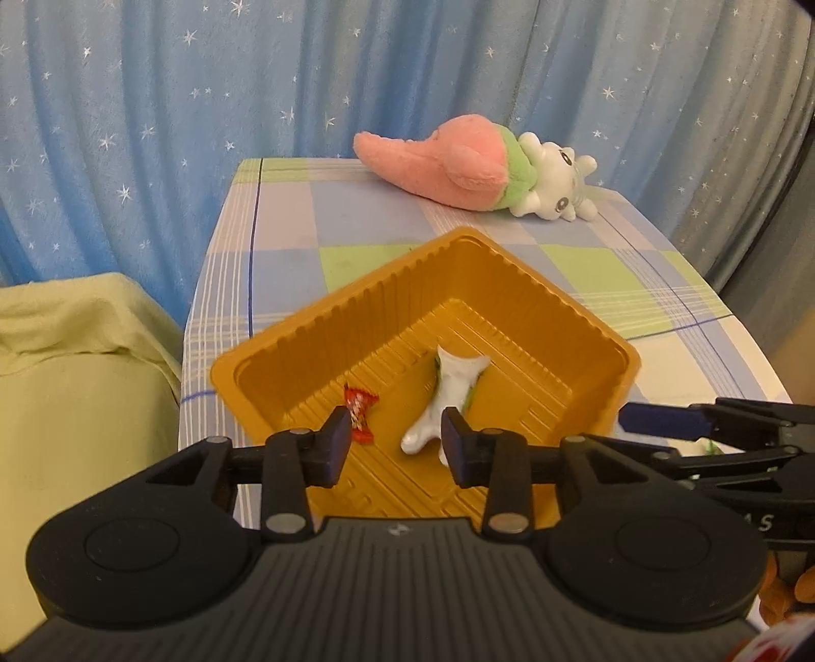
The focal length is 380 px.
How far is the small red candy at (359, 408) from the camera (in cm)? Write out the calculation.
Real span: about 3.9 cm
Endpoints: (355, 441), (362, 389)
Apparent span = sqrt((362 - 355)^2 + (441 - 389)^2) = 52 px
Distance from the camera = focal length * real span / apparent span = 380 * 3.9 / 52 = 28.5 cm
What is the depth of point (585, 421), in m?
0.26
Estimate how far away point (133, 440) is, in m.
0.54
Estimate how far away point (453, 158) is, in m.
0.44
